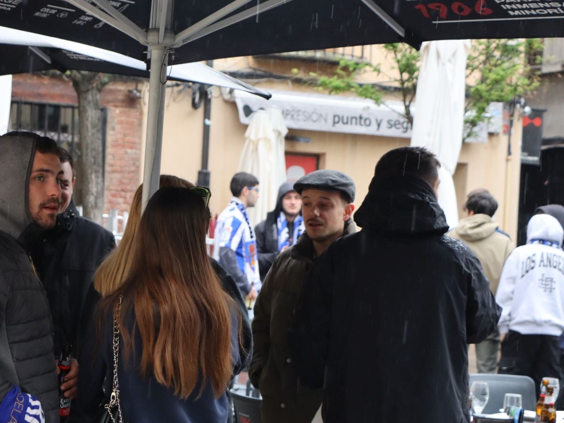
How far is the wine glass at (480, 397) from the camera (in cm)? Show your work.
Opposite edges: (479, 380), (479, 414)
Physical size: about 16.6 cm
Size in pixels = 414 - 380 = 34 px
Focal length: about 1010 px
Depth = focal length * physical size / size in pixels = 1010 * 16.6 / 34 = 493.1 cm
